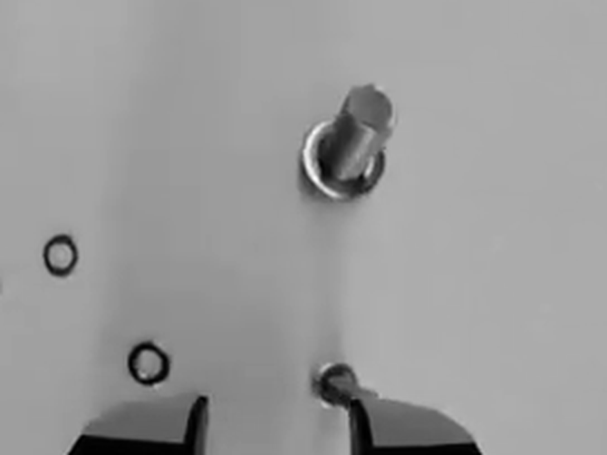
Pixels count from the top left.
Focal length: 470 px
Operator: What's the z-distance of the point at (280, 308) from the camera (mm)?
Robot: 197 mm
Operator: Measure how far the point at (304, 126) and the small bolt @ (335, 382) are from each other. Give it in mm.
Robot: 115 mm
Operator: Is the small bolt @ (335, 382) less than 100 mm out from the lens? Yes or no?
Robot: no
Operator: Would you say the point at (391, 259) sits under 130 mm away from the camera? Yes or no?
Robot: no
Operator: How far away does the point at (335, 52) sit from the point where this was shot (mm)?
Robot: 227 mm
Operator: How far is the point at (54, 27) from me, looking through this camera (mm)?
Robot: 210 mm
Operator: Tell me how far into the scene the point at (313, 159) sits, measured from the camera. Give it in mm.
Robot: 196 mm
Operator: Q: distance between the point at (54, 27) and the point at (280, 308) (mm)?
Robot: 186 mm
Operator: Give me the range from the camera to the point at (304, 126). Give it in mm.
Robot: 216 mm
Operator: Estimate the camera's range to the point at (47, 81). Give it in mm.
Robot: 204 mm
